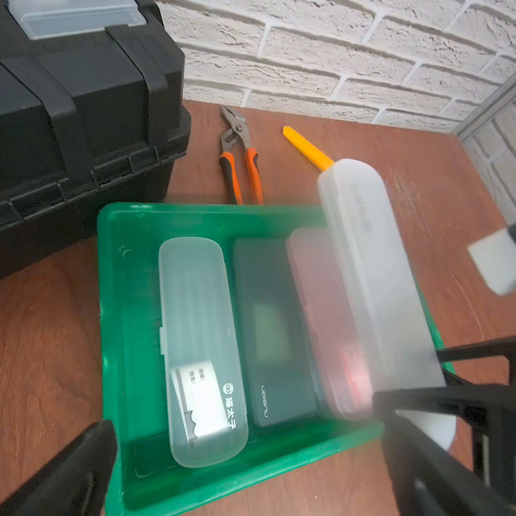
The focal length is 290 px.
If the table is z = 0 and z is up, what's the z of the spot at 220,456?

0.021 m

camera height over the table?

0.321 m

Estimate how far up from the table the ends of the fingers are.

0.220 m

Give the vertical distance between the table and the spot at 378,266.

0.164 m

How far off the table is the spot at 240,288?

0.024 m

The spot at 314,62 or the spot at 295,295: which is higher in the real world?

the spot at 314,62

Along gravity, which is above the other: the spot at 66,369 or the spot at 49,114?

the spot at 49,114

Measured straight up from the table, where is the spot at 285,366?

0.025 m

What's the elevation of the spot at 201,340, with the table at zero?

0.017 m

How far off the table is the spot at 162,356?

0.000 m

